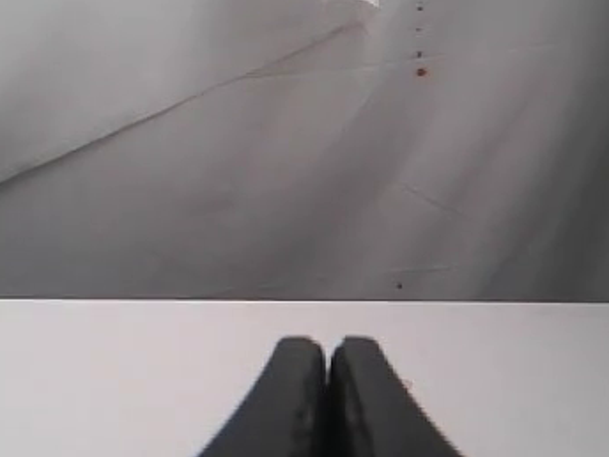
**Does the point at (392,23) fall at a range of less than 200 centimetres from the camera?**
yes

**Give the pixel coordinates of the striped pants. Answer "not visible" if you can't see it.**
not visible

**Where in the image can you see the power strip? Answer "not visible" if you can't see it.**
not visible

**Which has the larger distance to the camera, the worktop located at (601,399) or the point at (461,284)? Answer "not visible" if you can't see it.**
the point at (461,284)

